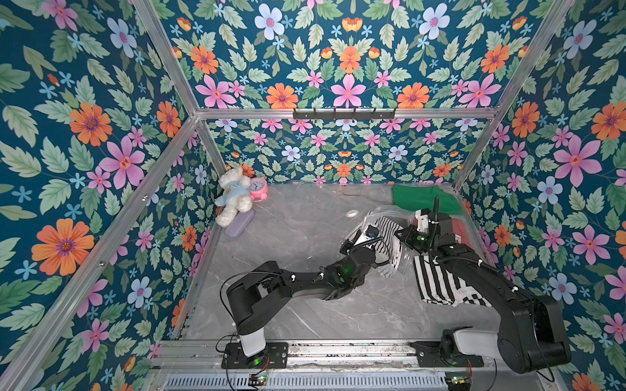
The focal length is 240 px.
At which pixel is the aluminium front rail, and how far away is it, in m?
(201, 354), 0.768 m
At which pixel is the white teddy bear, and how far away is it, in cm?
(235, 196), 107.8 cm
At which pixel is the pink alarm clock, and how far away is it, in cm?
(259, 187), 118.8 cm
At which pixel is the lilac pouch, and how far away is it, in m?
(241, 220), 1.045 m
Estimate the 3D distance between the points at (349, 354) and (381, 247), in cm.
39.5
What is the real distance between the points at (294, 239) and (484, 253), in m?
0.822
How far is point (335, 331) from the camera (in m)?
0.803
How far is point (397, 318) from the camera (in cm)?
82.6
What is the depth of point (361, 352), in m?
0.760
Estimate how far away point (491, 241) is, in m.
1.029
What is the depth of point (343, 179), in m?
1.247
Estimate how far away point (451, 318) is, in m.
0.825
